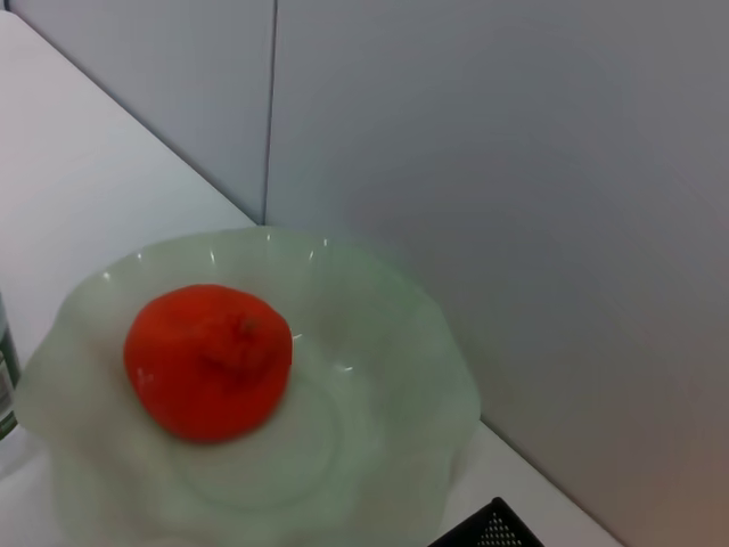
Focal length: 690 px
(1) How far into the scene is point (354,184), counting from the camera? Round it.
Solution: ~41 cm.
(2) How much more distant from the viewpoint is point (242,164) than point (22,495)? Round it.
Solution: ~16 cm.
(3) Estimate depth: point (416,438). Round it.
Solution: ~36 cm.
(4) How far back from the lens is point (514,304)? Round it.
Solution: ~35 cm.
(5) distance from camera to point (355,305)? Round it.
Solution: ~41 cm.
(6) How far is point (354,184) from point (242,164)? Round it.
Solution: ~12 cm.
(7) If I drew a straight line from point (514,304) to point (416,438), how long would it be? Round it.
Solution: ~9 cm.
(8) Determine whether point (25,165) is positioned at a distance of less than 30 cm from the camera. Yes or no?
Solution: No.
